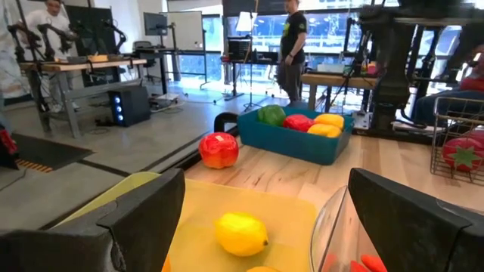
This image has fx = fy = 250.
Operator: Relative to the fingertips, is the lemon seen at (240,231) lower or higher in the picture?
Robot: Lower
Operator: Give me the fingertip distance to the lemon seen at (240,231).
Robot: Approx. 18.8 cm
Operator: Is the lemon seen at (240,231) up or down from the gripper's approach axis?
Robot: Down
